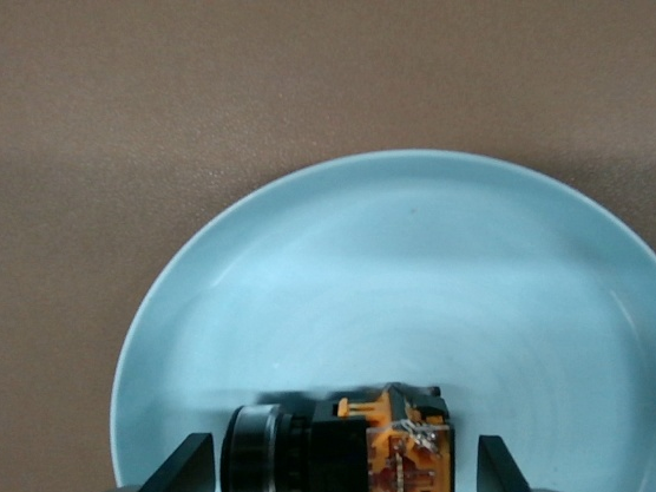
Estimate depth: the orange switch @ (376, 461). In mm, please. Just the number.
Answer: 130
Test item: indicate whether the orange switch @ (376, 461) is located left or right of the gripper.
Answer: right
